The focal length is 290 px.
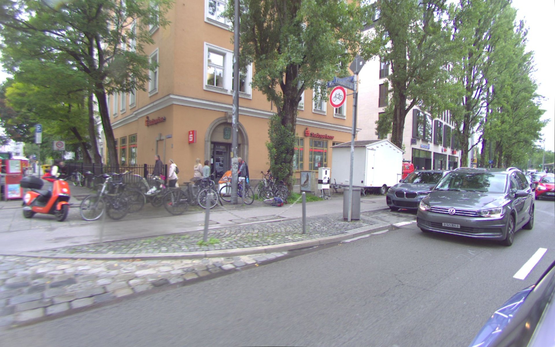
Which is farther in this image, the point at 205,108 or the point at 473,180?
the point at 205,108

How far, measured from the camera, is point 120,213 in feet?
17.1

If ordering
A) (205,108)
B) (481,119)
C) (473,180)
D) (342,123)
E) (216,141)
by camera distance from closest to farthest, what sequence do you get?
(473,180) → (205,108) → (216,141) → (342,123) → (481,119)

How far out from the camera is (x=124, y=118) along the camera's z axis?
75.5 feet

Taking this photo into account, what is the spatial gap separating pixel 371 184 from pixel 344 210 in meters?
8.24

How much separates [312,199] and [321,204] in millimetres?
897

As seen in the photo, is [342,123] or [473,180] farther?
[342,123]

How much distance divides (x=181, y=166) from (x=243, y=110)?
208 inches

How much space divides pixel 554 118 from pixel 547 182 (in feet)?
122

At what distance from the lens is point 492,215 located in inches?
231

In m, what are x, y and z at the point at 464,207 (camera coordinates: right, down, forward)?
(4.05, 0.76, 6.08)

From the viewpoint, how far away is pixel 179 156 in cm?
1559

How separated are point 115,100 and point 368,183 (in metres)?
24.5

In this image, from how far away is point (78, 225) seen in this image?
6.66m

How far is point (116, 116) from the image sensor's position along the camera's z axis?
26596 millimetres

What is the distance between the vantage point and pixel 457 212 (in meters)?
6.17

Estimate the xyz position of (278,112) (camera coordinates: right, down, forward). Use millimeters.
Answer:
(221, -2392, 12406)

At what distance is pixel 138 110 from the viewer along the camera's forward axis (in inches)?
767

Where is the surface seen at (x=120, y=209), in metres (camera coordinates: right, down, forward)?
(-2.77, 0.69, 5.21)

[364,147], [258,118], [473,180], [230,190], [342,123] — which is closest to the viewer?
[473,180]

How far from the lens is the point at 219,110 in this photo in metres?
17.1

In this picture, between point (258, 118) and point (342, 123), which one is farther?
point (342, 123)

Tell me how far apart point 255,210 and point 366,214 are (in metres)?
3.54
